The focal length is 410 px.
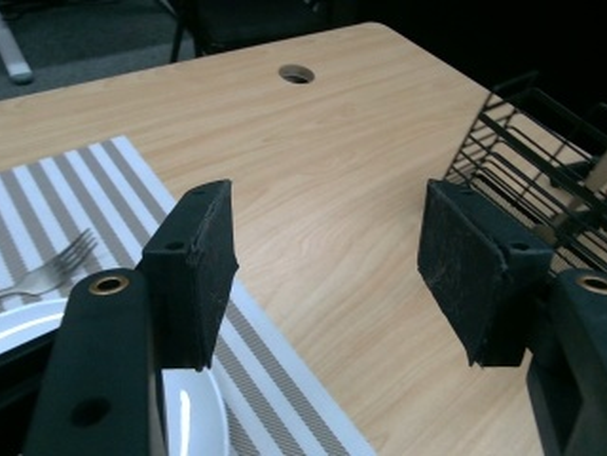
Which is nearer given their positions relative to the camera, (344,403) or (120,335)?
(120,335)

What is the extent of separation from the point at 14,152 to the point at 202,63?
25.3 centimetres

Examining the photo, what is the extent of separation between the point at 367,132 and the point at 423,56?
254 mm

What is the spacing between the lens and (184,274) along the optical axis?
7.7cm

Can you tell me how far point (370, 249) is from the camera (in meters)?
0.38

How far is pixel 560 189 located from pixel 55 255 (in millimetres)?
537

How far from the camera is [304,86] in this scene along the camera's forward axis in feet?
1.77

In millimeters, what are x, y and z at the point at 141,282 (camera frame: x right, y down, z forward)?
(-29, 10, 74)

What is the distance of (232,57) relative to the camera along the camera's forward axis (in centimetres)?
55.7

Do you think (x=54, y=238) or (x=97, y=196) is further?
(x=97, y=196)

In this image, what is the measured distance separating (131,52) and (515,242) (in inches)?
76.78

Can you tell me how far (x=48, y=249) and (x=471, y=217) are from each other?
1.096ft

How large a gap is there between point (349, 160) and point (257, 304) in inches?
8.19

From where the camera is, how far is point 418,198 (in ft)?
1.42

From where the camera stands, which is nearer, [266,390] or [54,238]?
[266,390]

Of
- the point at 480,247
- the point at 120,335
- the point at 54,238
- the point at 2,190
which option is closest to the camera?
the point at 120,335

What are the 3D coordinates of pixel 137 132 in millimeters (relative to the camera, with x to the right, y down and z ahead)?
(-174, -100, 428)

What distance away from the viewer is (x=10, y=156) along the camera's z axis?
0.38 metres

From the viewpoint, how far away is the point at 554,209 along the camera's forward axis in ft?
1.54

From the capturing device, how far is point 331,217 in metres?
0.39

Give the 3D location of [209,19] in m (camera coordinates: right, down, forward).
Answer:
(-0.253, -0.560, 1.098)

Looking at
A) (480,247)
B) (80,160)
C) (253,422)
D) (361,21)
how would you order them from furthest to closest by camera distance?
(361,21), (80,160), (253,422), (480,247)

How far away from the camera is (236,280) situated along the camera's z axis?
33.2cm
